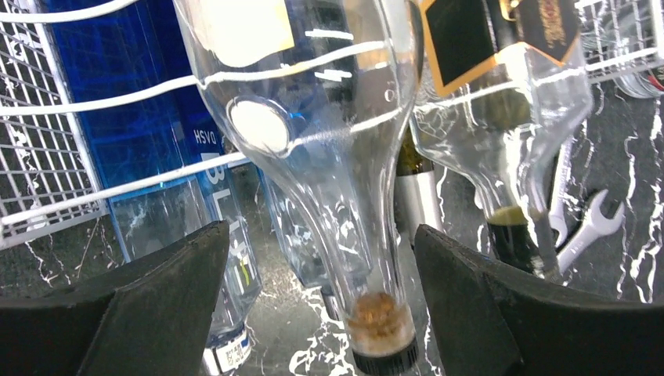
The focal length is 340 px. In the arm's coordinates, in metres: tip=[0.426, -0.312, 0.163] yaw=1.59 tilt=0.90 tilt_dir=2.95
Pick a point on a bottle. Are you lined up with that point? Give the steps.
Bottle: pixel (418, 203)
Spot straight below the gripper: (320, 231)
Error right in the picture ≈ 0.098 m
Error up in the picture ≈ 0.008 m
Picture right, in the arm's axes = (cos(yaw), sin(yaw)) = (cos(1.59), sin(1.59)) = (-0.019, 1.000)
Picture up, in the arm's axes = (-sin(yaw), cos(yaw)) = (-1.000, -0.019)
Move = error right × picture right + error up × picture up = 0.098 × (-0.019, 1.000) + 0.008 × (-1.000, -0.019) = (-0.010, 0.098) m
Target = tip + move = (0.426, -0.312) + (-0.010, 0.098) = (0.416, -0.214) m
Length of the move = √((-0.010)² + 0.098²) = 0.099 m
Lined up (within 0.02 m)? 0.099 ≥ 0.02, so no
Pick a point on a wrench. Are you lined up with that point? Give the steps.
Wrench: pixel (600, 226)
Spot straight below the gripper: (320, 231)
Error right in the picture ≈ 0.340 m
Error up in the picture ≈ -0.023 m
Picture right, in the arm's axes = (cos(yaw), sin(yaw)) = (cos(1.59), sin(1.59)) = (-0.019, 1.000)
Picture up, in the arm's axes = (-sin(yaw), cos(yaw)) = (-1.000, -0.019)
Move = error right × picture right + error up × picture up = 0.340 × (-0.019, 1.000) + (-0.023) × (-1.000, -0.019) = (0.017, 0.340) m
Target = tip + move = (0.426, -0.312) + (0.017, 0.340) = (0.443, 0.028) m
Length of the move = √(0.017² + 0.340²) = 0.340 m
Lined up (within 0.02 m)? 0.340 ≥ 0.02, so no
